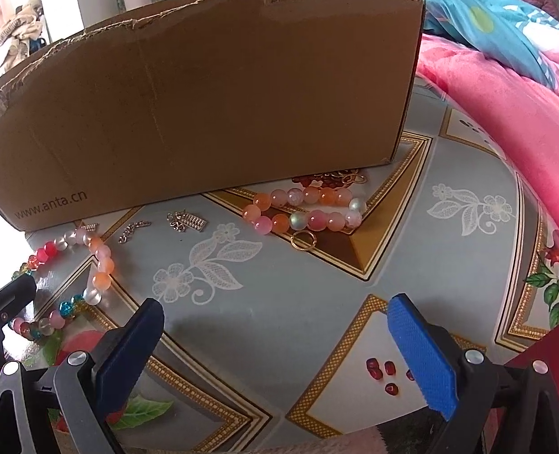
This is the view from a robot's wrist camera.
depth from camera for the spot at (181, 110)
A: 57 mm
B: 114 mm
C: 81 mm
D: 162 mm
B
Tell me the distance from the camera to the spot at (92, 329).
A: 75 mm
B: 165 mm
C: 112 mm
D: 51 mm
C
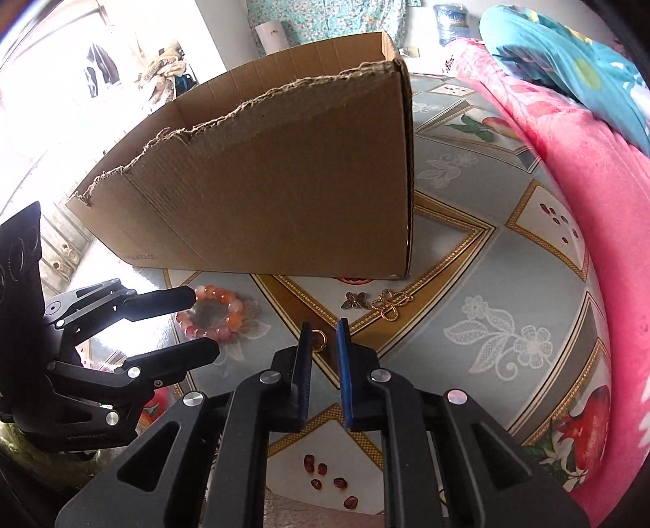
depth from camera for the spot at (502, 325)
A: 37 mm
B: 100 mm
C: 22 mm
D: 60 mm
B
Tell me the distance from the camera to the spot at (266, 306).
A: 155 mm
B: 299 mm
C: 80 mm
A
